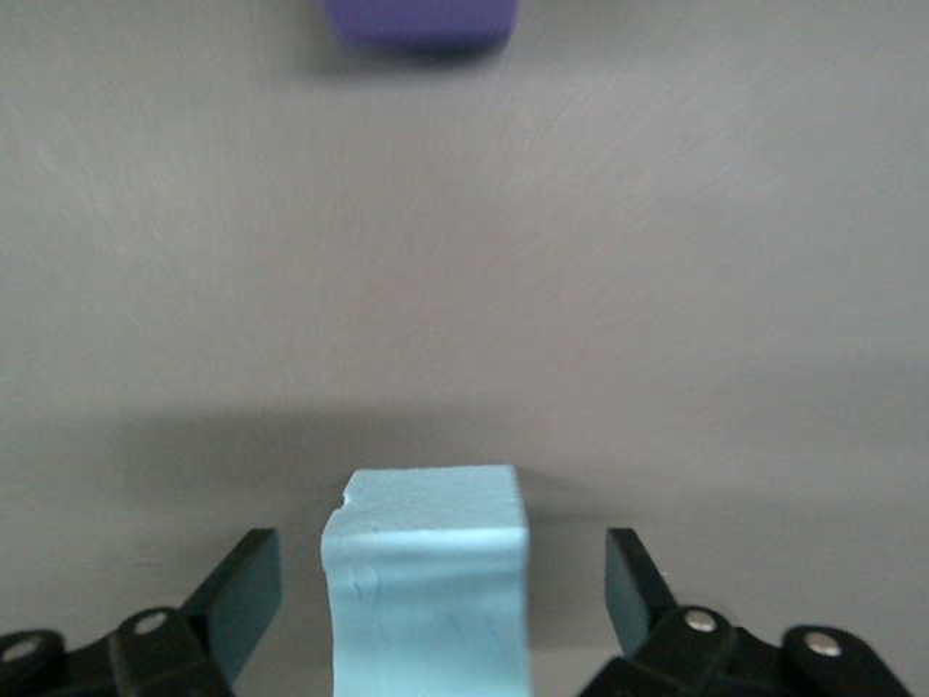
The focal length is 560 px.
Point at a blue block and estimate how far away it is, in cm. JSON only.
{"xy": [426, 583], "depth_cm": 15.3}
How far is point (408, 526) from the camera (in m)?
0.157
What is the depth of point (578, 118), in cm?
20.0
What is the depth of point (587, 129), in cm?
20.1
